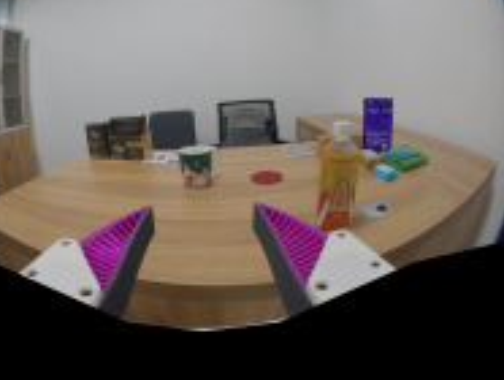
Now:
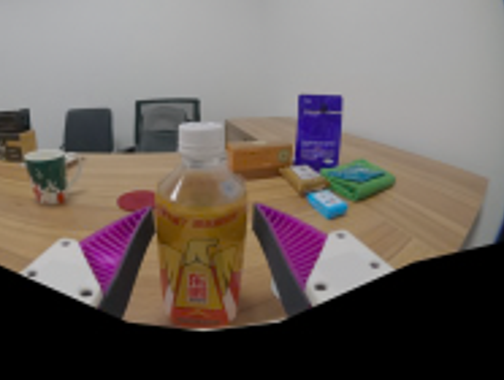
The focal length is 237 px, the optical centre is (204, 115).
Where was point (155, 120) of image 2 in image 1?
[239, 119]
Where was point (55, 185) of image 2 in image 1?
[207, 172]
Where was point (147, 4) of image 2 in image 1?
[217, 14]
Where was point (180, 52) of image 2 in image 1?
[251, 57]
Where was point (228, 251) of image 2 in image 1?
[353, 174]
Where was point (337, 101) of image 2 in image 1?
[389, 102]
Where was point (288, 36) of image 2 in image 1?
[346, 39]
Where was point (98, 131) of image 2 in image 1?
[183, 131]
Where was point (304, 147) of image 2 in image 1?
[368, 137]
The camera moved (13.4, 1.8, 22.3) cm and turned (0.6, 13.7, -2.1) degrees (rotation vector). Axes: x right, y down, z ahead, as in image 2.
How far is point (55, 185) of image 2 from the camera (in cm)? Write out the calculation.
In image 1: (207, 172)
Lens distortion: too large to triangulate
Estimated depth ≈ 35.7 cm
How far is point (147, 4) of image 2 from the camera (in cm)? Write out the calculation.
In image 1: (217, 14)
Lens distortion: too large to triangulate
Estimated depth ≈ 169.3 cm
